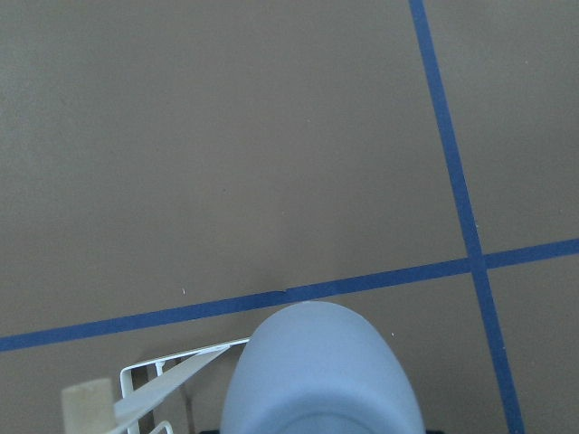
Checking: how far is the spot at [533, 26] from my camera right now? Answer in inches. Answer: Around 12.1 inches.
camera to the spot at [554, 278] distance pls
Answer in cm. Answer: About 28.2 centimetres from the camera.
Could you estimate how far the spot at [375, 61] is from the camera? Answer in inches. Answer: 12.3 inches, roughly.
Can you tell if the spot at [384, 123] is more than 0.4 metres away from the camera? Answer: No.
